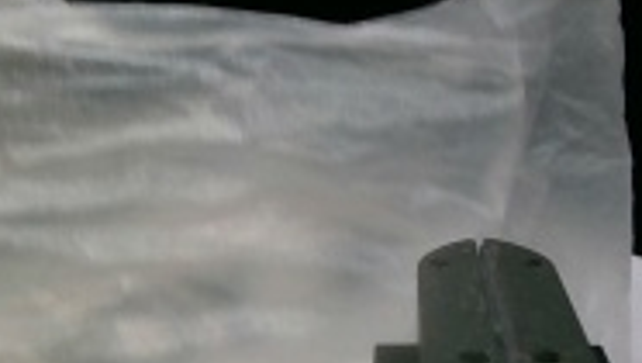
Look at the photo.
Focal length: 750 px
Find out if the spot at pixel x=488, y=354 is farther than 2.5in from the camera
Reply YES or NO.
YES
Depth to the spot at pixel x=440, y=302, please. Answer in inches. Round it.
4in from the camera.
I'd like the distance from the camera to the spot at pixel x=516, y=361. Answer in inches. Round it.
Close to 3in.
